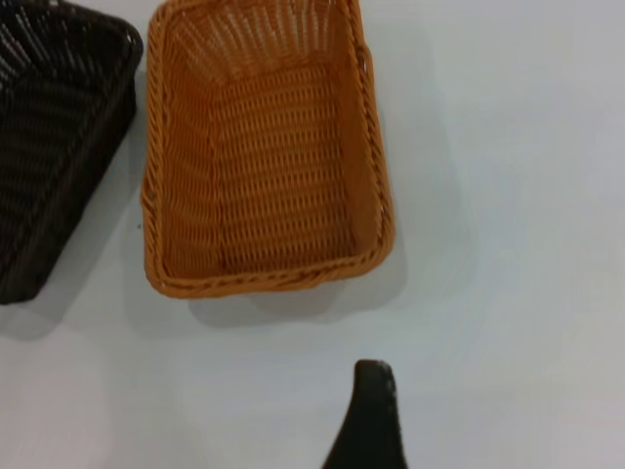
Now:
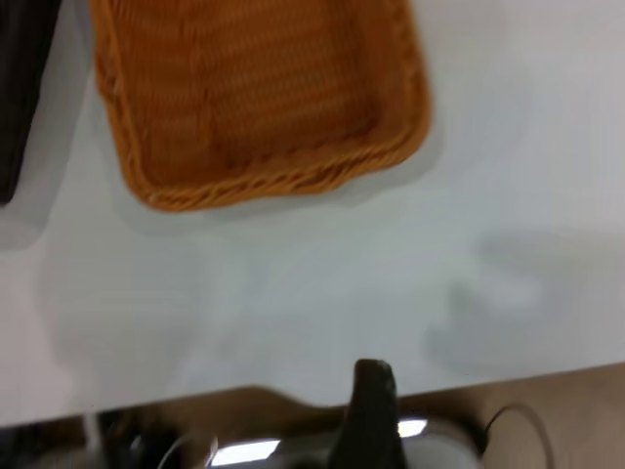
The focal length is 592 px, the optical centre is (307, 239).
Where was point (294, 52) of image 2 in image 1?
[293, 201]
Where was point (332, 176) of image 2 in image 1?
[311, 277]
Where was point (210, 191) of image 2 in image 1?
[212, 283]
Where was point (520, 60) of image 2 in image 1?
[466, 221]
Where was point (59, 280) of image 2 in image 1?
[60, 369]
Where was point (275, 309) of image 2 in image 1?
[250, 407]
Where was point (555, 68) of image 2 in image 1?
[492, 230]
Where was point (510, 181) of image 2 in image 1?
[457, 311]
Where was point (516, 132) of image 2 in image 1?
[462, 274]
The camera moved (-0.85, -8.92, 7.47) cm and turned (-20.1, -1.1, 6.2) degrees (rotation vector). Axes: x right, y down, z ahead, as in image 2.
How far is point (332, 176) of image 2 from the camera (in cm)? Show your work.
Match in image 1: (311, 277)
Lens distortion: small
With the camera's turn undone = (311, 277) rotated by (20.1, 1.1, -6.2) degrees = (315, 64)
Shift in y = 64 - 176 = -112 px
Pixels from centre = 64 - 239 = -175 px
Depth = (focal length × move down - pixels from centre × move ahead) / shift = (592 × (-8.92) - (-175) × 7.47) / (-112) = (-5280.64 - (-1307.25)) / (-112) = -3973.39 / (-112) = 35.5 cm
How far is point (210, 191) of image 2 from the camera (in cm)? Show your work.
Match in image 1: (212, 283)
Lens distortion: small
With the camera's turn undone = (212, 283) rotated by (20.1, 1.1, -6.2) degrees = (215, 81)
Shift in y = 81 - 191 = -110 px
Pixels from centre = 81 - 239 = -158 px
Depth = (focal length × move down - pixels from centre × move ahead) / shift = (592 × (-8.92) - (-158) × 7.47) / (-110) = (-5280.64 - (-1180.26)) / (-110) = -4100.38 / (-110) = 37.3 cm
